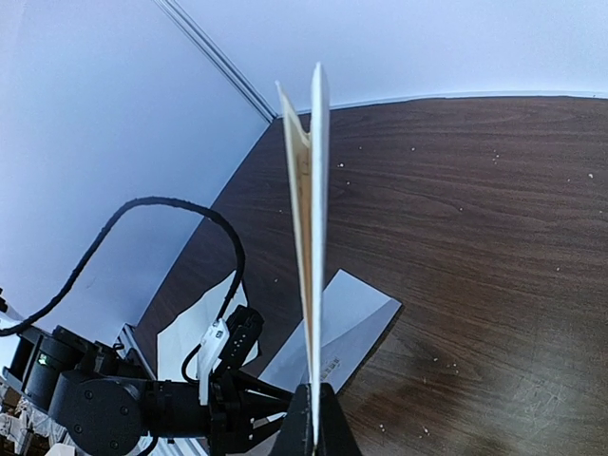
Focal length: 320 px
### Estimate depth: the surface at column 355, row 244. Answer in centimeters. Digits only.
45.4

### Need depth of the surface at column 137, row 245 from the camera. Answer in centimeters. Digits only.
72.8

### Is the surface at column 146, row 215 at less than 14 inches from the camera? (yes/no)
no

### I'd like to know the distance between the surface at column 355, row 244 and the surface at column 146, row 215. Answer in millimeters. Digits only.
552

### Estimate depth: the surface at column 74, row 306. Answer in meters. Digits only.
0.624

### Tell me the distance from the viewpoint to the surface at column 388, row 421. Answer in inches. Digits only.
11.3

